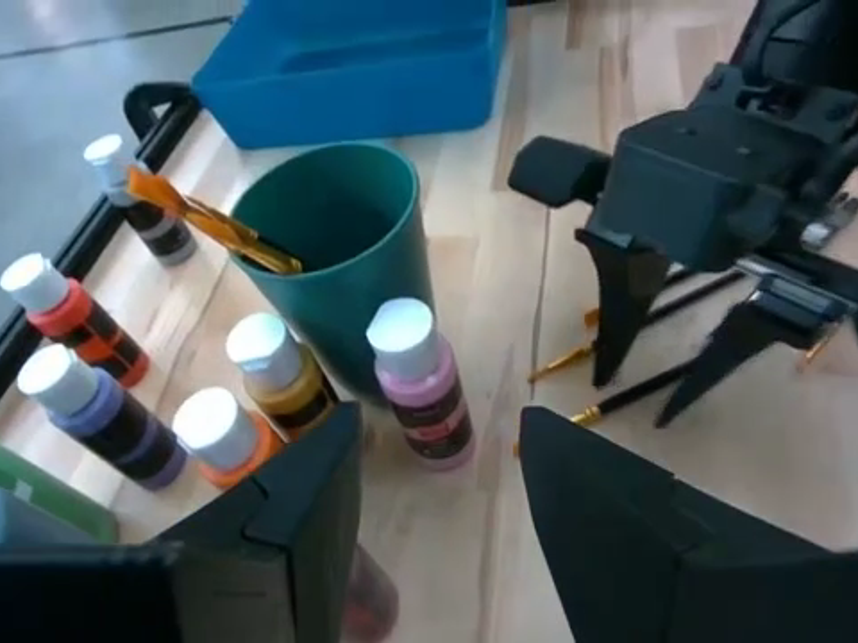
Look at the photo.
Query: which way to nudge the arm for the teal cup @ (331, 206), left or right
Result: Left.
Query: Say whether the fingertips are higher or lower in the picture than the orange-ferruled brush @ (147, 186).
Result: Lower.
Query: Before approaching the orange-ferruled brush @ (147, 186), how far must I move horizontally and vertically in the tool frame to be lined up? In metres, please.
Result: Left: 0.099 metres, then up: 0.032 metres.
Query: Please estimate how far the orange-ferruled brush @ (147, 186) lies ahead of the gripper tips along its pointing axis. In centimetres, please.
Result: 11.8 centimetres.
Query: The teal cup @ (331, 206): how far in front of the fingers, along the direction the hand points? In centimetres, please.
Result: 19.4 centimetres.
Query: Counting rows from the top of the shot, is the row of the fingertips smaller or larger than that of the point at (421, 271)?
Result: Larger.
